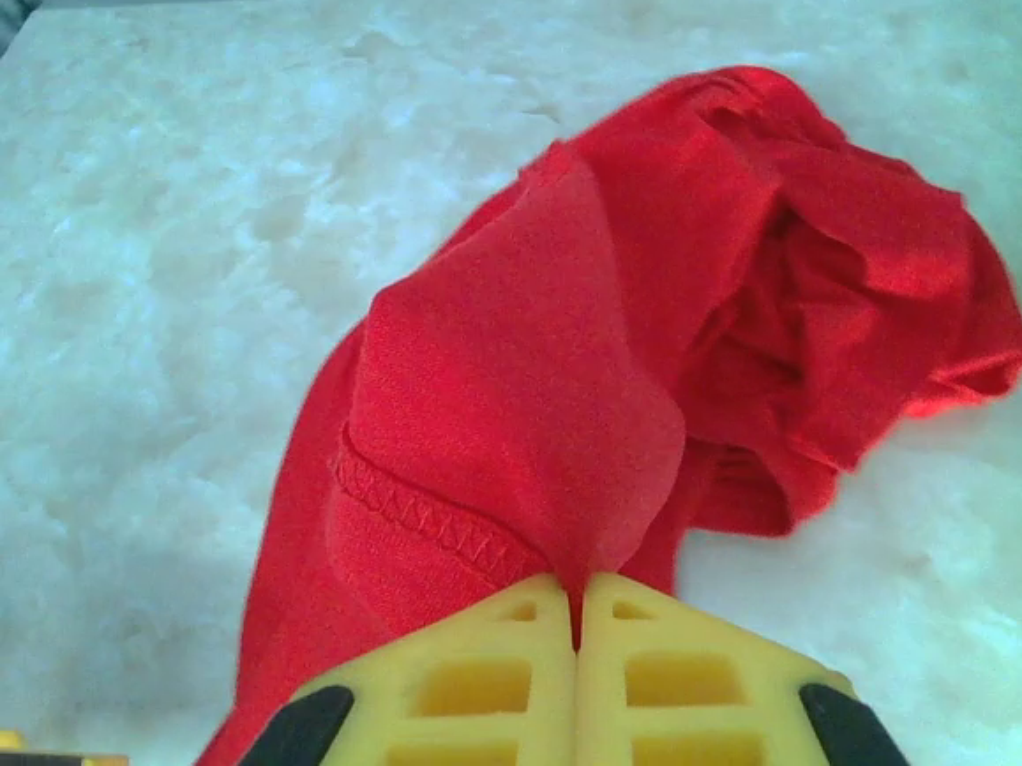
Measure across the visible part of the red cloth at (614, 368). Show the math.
Actual size ≈ 35.4 cm
Edges: (259, 563), (944, 189)
Size in pixels = √((944 − 259)² + (563 − 189)²) = 780 px
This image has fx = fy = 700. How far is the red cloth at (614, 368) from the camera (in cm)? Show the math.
Depth = focal length × actual size / size in pixels = 700 × 35.4 / 780 = 31.8 cm
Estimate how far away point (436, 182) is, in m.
0.42
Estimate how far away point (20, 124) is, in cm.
54.2
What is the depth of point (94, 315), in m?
0.44
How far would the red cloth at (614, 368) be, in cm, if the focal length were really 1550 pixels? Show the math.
Depth = focal length × actual size / size in pixels = 1550 × 35.4 / 780 = 70.3 cm
